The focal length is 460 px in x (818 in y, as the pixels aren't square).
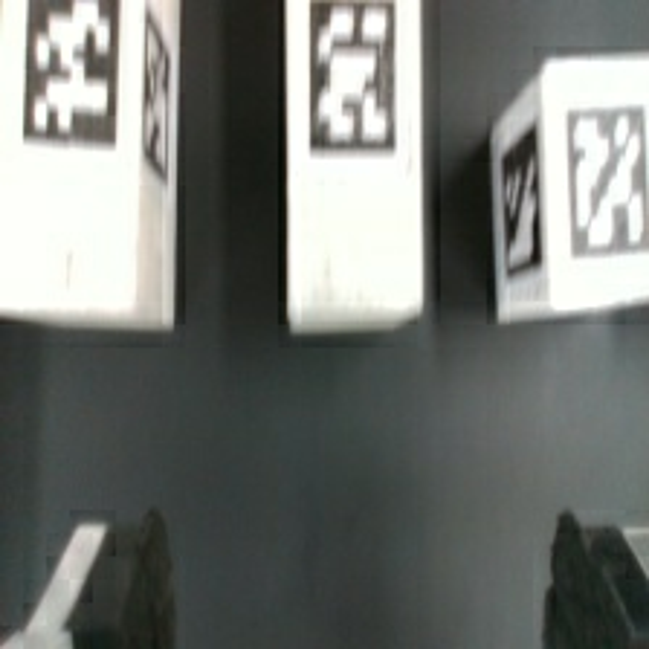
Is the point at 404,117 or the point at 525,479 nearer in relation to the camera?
the point at 404,117

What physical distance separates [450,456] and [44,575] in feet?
0.372

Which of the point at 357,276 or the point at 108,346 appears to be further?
the point at 108,346

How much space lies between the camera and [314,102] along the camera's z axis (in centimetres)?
10.2

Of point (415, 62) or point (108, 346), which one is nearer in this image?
point (415, 62)

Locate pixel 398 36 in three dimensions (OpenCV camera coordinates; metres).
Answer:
(0.016, -0.036, 0.104)

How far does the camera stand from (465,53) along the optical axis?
0.444 feet

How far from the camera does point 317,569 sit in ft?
0.422

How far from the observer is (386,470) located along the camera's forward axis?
13.1cm

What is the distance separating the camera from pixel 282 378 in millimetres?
130

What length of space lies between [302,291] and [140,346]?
0.177ft

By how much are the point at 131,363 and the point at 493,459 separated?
104 mm

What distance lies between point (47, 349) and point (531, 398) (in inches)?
5.38

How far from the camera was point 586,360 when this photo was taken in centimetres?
13.6

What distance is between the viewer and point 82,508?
0.411 feet

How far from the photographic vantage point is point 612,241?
106mm

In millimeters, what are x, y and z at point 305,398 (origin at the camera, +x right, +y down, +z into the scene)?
(-7, 13, 130)

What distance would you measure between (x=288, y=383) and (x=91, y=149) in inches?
2.32

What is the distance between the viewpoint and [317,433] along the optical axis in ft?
0.426

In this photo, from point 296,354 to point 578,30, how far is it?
0.329ft

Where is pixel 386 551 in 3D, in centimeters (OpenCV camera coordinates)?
(1.6, 3.7, 13.0)
